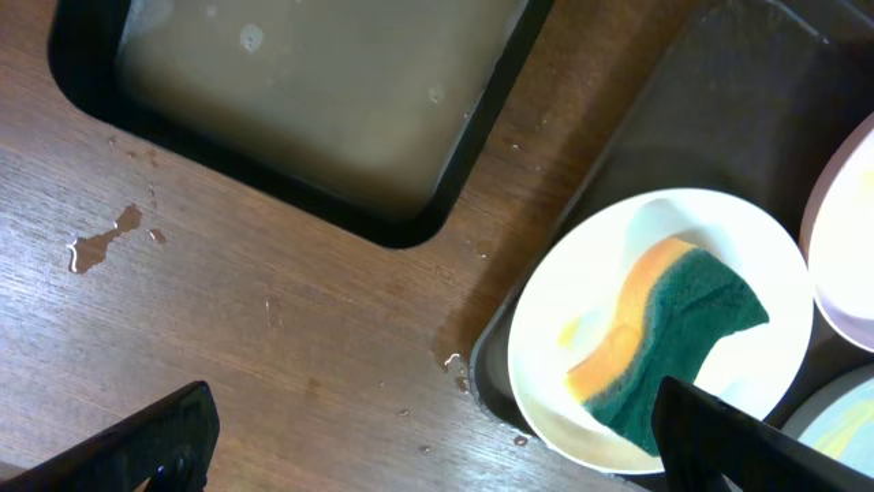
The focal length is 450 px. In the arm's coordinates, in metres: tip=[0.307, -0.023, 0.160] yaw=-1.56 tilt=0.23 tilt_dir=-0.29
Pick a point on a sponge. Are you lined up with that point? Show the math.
Sponge: at (687, 305)
Where the gripper would land: (416, 238)
Gap right in the image ≈ 0.150 m
Gap up in the image ≈ -0.032 m
Image right, in the arm's axes = (cos(yaw), sin(yaw)) = (cos(-1.56), sin(-1.56)) = (0.011, -1.000)
Image up, in the arm's axes = (-sin(yaw), cos(yaw)) = (1.000, 0.011)
Move = gap right · image right + gap up · image up = 0.150 · (0.011, -1.000) + (-0.032) · (1.000, 0.011) = (-0.030, -0.150) m
New position = tip + move = (0.307, -0.023) + (-0.030, -0.150) = (0.277, -0.173) m
Distance to move = √((-0.030)² + (-0.150)²) = 0.153 m
Lined up (within 0.02 m)? 0.153 ≥ 0.02, so no
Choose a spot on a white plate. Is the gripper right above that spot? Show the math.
White plate: at (571, 289)
Where the gripper would land: (416, 238)
Gap right in the image ≈ 0.096 m
Gap up in the image ≈ -0.032 m
Image right, in the arm's axes = (cos(yaw), sin(yaw)) = (cos(-1.56), sin(-1.56)) = (0.011, -1.000)
Image up, in the arm's axes = (-sin(yaw), cos(yaw)) = (1.000, 0.011)
Move = gap right · image right + gap up · image up = 0.096 · (0.011, -1.000) + (-0.032) · (1.000, 0.011) = (-0.031, -0.096) m
New position = tip + move = (0.307, -0.023) + (-0.031, -0.096) = (0.276, -0.119) m
Distance to move = √((-0.031)² + (-0.096)²) = 0.101 m
Lined up (within 0.02 m)? 0.101 ≥ 0.02, so no
